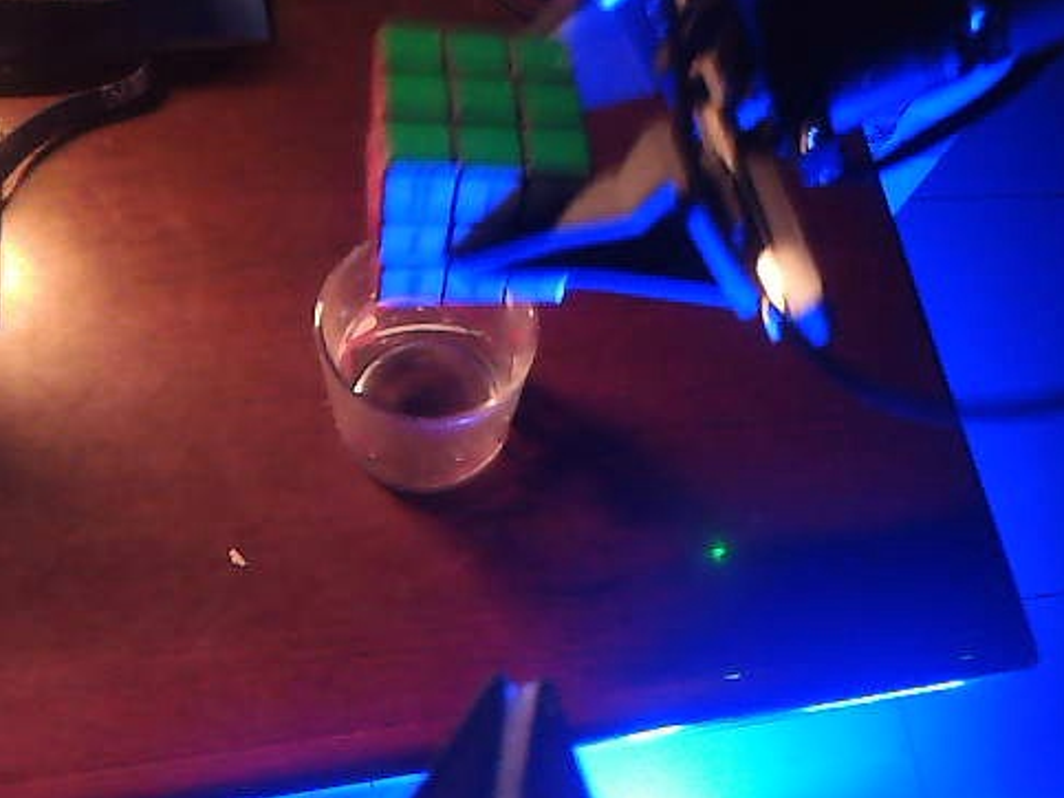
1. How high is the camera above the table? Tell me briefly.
The camera is 421 mm above the table.
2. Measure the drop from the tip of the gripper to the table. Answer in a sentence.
To bring its tips level with the table, the hand must descend 320 mm.
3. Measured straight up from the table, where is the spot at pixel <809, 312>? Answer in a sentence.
Relative to the table, the height of the spot at pixel <809, 312> is 216 mm.
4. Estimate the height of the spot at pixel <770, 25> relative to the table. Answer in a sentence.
Measured up from the table, the spot at pixel <770, 25> is at 229 mm.
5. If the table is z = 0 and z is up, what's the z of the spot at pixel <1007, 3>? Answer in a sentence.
Relative to the table, the height of the spot at pixel <1007, 3> is 248 mm.
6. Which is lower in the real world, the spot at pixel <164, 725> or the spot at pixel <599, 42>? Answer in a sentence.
Of the spot at pixel <164, 725> and the spot at pixel <599, 42>, the spot at pixel <164, 725> is lower.
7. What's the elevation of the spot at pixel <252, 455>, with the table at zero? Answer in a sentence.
Measured up from the table, the spot at pixel <252, 455> is at 0 mm.
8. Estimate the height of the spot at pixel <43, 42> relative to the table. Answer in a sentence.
Measured up from the table, the spot at pixel <43, 42> is at 15 mm.
